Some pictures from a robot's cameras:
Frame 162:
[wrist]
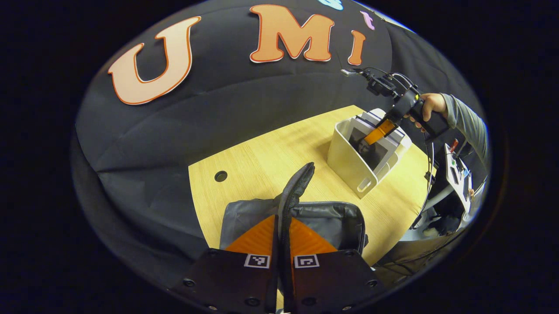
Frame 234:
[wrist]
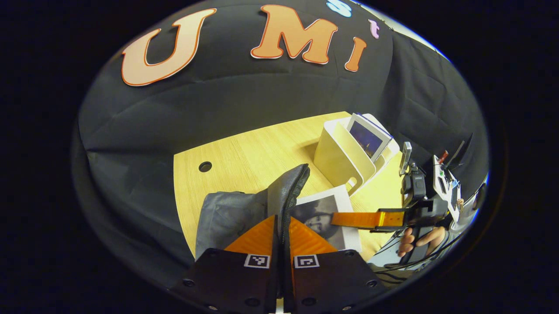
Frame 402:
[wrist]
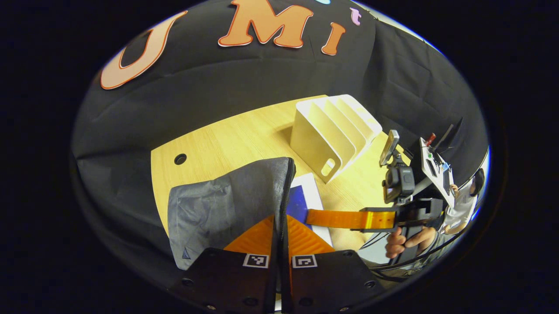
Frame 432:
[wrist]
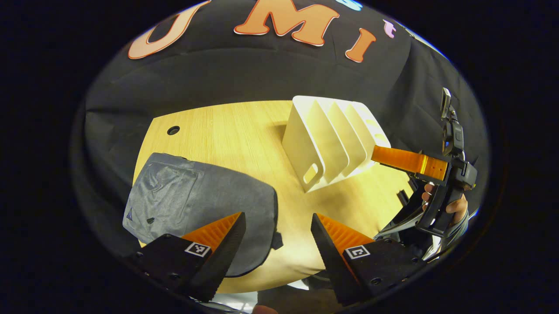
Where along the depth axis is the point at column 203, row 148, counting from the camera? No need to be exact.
Approx. 422 millimeters.

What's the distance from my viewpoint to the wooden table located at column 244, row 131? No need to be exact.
Approx. 507 millimeters.

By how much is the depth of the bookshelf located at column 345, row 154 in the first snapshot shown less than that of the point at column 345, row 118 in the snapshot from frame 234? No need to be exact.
71 millimeters.

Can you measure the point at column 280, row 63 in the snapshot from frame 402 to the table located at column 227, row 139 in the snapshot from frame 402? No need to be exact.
Approx. 451 millimeters.

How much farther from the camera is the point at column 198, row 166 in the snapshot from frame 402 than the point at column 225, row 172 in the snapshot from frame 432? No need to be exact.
78 millimeters.

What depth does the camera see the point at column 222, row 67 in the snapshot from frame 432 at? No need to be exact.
Approx. 393 millimeters.

